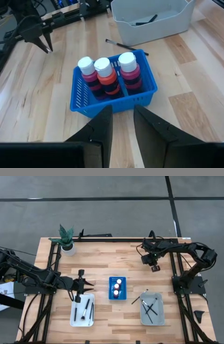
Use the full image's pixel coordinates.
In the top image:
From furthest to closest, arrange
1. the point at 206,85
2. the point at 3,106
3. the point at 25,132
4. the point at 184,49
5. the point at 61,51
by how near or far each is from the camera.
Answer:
the point at 61,51, the point at 3,106, the point at 184,49, the point at 25,132, the point at 206,85

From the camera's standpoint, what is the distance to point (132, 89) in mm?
280

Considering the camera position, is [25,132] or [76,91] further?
[25,132]

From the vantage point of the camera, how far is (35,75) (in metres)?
0.452

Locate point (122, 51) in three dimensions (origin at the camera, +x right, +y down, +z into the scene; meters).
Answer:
(0.030, -0.087, 0.414)

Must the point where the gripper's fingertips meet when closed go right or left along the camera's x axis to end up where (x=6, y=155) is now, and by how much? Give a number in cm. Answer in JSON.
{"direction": "left", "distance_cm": 3.4}

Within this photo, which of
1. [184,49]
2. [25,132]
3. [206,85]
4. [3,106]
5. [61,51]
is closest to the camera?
[206,85]

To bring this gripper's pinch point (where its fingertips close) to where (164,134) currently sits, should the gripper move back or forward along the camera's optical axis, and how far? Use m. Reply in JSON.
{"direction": "back", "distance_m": 0.045}

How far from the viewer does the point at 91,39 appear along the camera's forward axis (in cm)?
49.5

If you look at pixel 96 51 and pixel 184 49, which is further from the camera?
pixel 96 51

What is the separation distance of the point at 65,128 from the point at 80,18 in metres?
0.443

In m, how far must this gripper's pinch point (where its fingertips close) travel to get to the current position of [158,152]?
0.046

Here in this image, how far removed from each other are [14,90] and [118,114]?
33.1 cm

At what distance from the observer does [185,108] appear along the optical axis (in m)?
0.271

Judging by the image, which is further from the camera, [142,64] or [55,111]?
[55,111]

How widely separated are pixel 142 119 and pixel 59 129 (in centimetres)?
27.0

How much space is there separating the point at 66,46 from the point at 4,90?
0.231 metres

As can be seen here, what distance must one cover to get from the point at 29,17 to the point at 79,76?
0.697ft

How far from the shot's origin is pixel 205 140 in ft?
0.757

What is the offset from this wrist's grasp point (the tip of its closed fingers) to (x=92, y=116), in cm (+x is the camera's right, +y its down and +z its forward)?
(-4.8, 4.4, 18.8)

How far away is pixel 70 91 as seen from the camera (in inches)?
14.66

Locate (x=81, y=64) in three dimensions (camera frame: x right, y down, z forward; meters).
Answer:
(-0.052, -0.035, 0.263)

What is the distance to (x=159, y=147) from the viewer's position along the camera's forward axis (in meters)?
0.064

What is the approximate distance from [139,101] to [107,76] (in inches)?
2.79

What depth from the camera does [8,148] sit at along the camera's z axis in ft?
0.112

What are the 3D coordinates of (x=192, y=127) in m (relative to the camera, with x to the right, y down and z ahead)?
(0.132, 0.071, 0.247)

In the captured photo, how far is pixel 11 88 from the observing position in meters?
0.446
